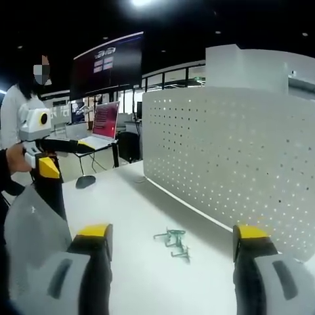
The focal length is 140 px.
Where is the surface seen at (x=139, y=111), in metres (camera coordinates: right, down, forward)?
(-0.387, -0.952, 2.784)

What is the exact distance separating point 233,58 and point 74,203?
10.391ft

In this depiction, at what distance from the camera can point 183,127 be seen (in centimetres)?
38.5

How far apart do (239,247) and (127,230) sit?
1.116ft

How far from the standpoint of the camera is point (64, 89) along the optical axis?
4.380 m

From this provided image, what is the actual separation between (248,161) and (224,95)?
157mm

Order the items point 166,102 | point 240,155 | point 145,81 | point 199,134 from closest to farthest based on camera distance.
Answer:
1. point 240,155
2. point 199,134
3. point 166,102
4. point 145,81

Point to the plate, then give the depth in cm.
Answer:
(254,170), 24.5 cm

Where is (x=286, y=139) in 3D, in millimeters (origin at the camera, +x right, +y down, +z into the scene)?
(241, -37, 174)

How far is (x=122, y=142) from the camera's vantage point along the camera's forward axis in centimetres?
289.2

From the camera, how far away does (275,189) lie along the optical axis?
0.206 meters

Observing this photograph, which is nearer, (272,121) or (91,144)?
(272,121)

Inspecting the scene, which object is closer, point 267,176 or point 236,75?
point 267,176

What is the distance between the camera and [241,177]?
27.4 centimetres

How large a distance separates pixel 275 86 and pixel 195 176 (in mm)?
2648

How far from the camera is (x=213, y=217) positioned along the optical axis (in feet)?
1.189

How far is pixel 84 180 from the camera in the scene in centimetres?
56.3

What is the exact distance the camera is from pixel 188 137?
378mm
